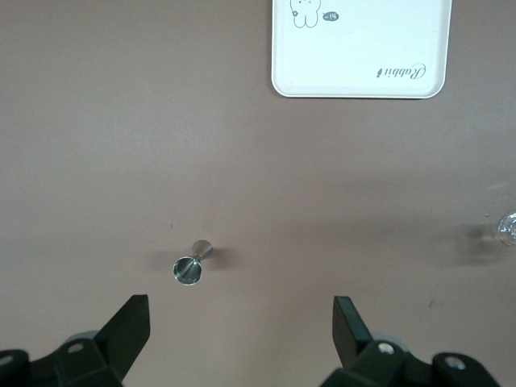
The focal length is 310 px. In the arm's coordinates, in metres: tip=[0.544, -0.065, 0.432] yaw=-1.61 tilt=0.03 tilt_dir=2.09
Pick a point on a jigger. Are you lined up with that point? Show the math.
Jigger: pixel (187, 268)
Spot straight below the gripper: (260, 206)
Gap right in the picture ≈ -0.121 m
Gap up in the picture ≈ -0.088 m
Picture right, in the arm's axes = (cos(yaw), sin(yaw)) = (cos(-1.61), sin(-1.61)) = (-0.039, -0.999)
Picture up, in the arm's axes = (-sin(yaw), cos(yaw)) = (0.999, -0.039)
Move = gap right × picture right + gap up × picture up = -0.121 × (-0.039, -0.999) + (-0.088) × (0.999, -0.039) = (-0.083, 0.124) m
Goal = tip + move = (0.544, -0.065) + (-0.083, 0.124) = (0.461, 0.059) m
Length of the move = √((-0.083)² + 0.124²) = 0.149 m
Lined up (within 0.02 m)? 0.149 ≥ 0.02, so no
